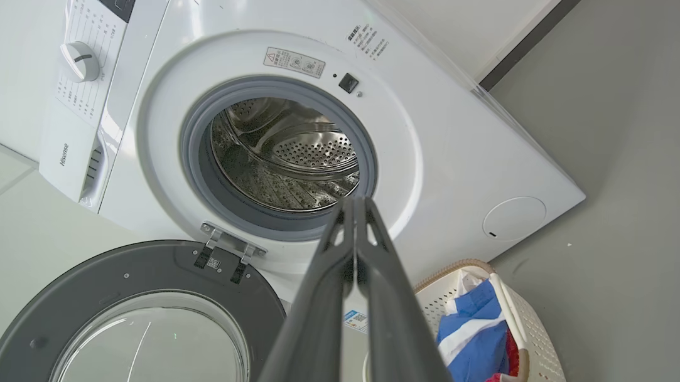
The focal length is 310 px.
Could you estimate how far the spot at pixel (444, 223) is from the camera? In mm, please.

about 574 mm

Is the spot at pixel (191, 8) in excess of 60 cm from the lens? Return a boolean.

false

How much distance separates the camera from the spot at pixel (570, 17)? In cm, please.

about 83 cm

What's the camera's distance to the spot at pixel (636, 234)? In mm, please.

about 457 mm

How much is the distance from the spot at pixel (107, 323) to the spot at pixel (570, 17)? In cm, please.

about 130 cm

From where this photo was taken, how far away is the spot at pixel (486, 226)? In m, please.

about 0.57 m

